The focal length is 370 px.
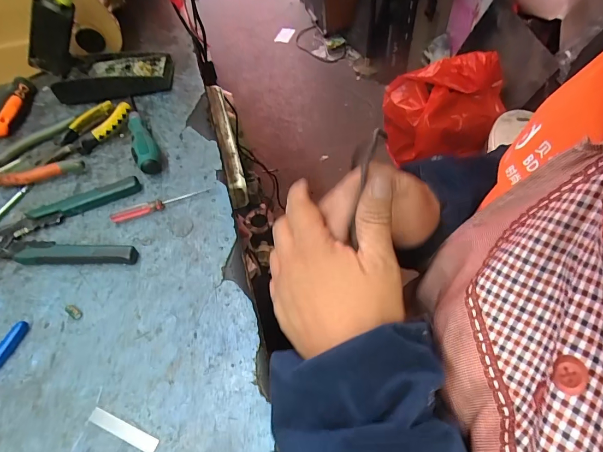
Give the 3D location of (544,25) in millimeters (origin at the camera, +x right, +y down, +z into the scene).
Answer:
(829, -683, 1263)

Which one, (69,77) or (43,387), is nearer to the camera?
(43,387)

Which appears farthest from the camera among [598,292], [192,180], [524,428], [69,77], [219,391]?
[69,77]

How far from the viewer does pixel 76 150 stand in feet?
1.580

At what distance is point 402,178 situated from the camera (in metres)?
0.312

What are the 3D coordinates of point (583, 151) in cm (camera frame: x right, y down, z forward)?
(15.9, -4.2, 20.8)

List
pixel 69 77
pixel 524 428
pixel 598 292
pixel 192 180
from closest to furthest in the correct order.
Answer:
pixel 598 292 → pixel 524 428 → pixel 192 180 → pixel 69 77

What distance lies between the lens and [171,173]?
0.460m

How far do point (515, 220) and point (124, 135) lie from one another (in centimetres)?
48.0

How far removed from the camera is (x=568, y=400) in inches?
6.78

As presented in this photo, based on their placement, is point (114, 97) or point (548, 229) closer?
point (548, 229)

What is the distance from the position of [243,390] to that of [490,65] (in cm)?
129.9

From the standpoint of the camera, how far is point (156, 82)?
1.763ft

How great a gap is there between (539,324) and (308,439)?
0.148m

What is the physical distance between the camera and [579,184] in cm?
20.8

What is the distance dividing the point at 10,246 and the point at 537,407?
1.616 feet

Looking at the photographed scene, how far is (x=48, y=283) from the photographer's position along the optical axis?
38.7cm

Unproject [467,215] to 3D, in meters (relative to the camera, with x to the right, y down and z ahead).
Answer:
(0.143, -0.009, 0.318)

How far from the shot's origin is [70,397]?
32.3 centimetres

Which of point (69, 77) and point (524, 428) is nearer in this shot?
point (524, 428)

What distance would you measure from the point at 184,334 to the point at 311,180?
3.782 ft

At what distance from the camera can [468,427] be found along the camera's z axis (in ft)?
0.755

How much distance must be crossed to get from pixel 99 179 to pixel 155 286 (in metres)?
0.181
